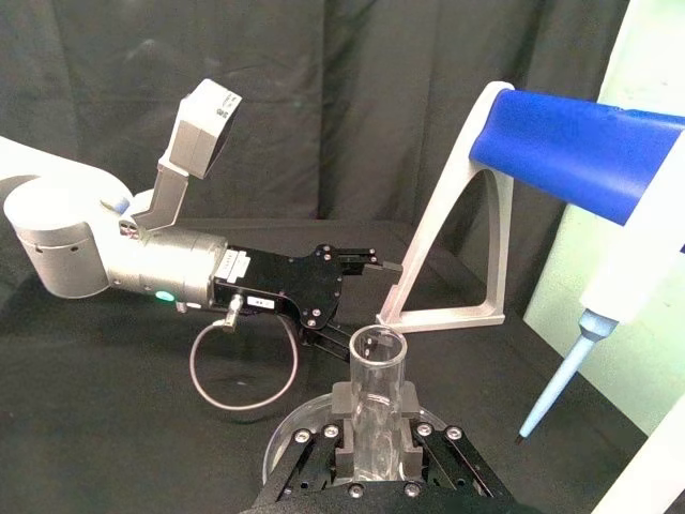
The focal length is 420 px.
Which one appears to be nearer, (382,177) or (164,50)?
(164,50)

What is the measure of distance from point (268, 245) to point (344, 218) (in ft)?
0.654

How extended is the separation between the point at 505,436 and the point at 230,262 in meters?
0.287

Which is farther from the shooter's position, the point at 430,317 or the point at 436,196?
the point at 430,317

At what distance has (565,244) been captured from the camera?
33.31 inches

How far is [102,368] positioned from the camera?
1.269 ft

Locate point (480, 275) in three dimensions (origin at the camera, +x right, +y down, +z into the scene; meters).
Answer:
(0.299, 0.039, 0.911)

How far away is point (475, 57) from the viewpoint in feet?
2.320

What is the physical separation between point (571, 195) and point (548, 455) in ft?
0.743

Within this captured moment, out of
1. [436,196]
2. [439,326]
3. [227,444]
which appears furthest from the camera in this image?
[439,326]

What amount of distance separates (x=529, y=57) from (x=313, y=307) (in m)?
0.657

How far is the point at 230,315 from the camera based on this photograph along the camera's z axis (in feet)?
1.018

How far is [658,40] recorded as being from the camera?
65.3cm

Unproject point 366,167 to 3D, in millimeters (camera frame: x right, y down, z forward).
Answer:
(46, -167, 781)

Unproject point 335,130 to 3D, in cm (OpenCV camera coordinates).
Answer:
(-1.1, -22.4, 73.9)

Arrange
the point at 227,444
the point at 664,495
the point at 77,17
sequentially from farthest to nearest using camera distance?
the point at 77,17, the point at 227,444, the point at 664,495

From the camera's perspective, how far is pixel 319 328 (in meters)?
0.309

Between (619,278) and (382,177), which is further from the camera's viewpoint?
(382,177)

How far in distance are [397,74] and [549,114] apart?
427 millimetres

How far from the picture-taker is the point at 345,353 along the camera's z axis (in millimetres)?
321

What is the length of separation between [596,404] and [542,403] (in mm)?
207

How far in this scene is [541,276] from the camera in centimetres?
92.2

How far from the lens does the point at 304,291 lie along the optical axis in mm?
328
